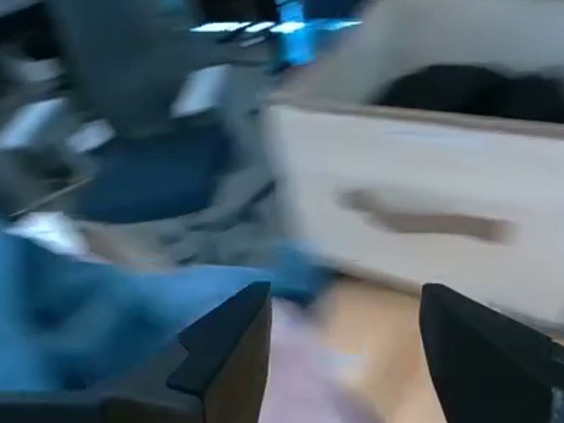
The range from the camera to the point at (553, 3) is 50.2 centimetres.
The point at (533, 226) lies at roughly 35.1 centimetres from the camera.
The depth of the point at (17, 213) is 256.6 centimetres.
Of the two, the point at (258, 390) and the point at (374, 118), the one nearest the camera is the point at (258, 390).
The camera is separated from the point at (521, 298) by 40.5 centimetres.
